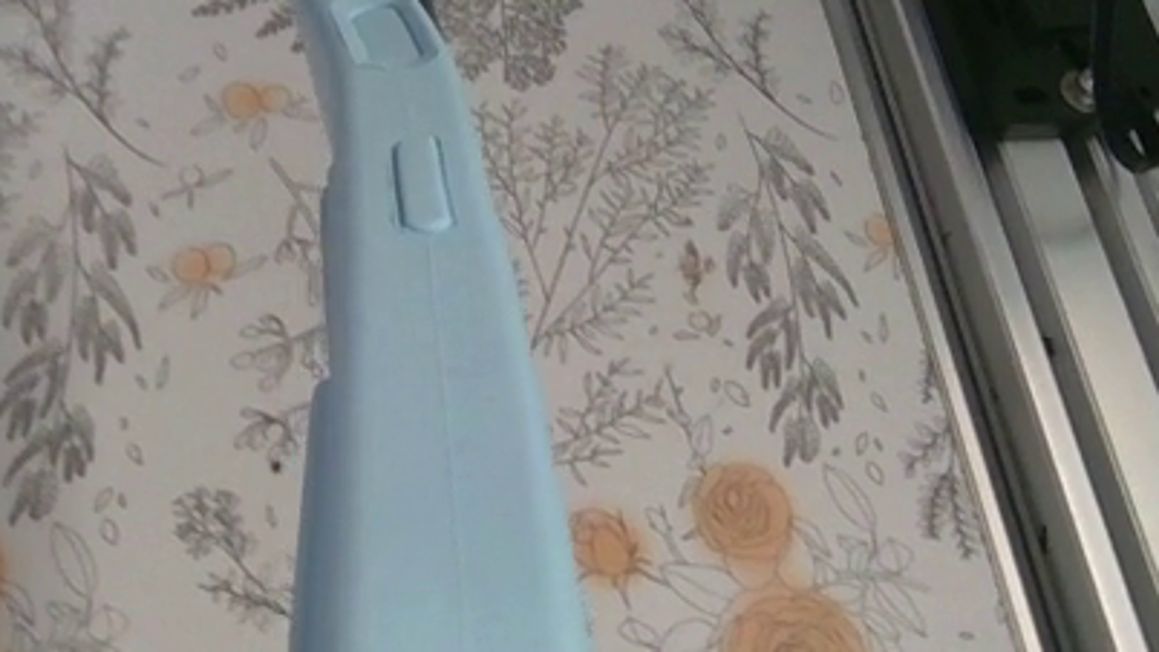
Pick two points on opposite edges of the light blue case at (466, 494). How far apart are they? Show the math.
Actual size: about 1.5 cm
Opposite edges: (304, 494), (560, 494)
Apparent size = 560 - 304 = 256 px
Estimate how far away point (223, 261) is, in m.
0.35
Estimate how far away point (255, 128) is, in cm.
36.9
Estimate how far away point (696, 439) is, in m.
0.34
